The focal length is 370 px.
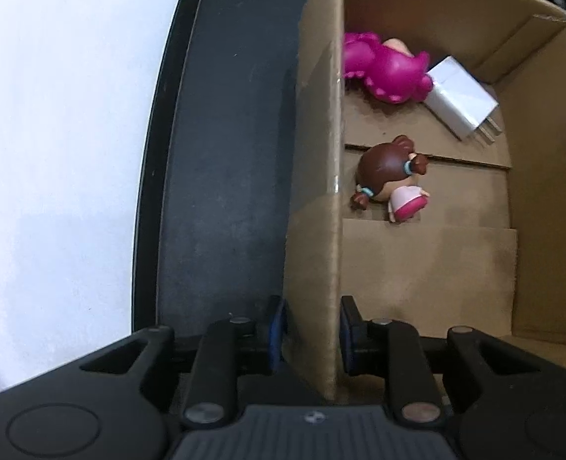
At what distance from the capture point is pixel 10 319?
195 mm

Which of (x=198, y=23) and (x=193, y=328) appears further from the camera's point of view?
(x=198, y=23)

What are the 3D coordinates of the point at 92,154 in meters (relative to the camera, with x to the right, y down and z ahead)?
(-0.126, -0.048, 0.217)

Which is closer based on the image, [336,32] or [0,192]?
[336,32]

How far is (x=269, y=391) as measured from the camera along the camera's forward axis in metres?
0.20

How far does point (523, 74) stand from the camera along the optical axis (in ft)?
0.65

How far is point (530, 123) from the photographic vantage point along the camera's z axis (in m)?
0.20

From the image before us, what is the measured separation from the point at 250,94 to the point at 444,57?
134 mm

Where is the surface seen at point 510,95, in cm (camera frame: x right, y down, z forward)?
(16.2, -9.6, 21.6)

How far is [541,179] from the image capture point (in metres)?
0.19

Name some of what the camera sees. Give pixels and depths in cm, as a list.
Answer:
- magenta plush-like figurine [387, 72]: 19.4 cm
- white plug-in charger block [464, 99]: 20.6 cm

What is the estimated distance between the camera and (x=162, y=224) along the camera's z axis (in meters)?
0.21

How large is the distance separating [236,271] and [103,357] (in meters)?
0.13

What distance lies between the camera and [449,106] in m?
0.21

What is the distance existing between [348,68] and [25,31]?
0.917 ft

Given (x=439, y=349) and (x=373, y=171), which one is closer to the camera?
(x=439, y=349)

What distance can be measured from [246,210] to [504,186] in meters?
0.18

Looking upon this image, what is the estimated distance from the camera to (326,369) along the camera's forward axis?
110mm
